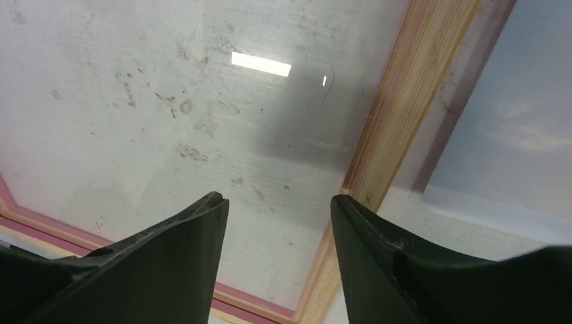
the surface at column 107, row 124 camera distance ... 196 millimeters
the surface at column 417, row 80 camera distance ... 114 millimeters
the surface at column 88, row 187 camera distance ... 242 millimeters
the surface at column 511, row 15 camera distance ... 106 millimeters
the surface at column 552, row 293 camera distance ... 33 millimeters
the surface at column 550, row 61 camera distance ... 110 millimeters
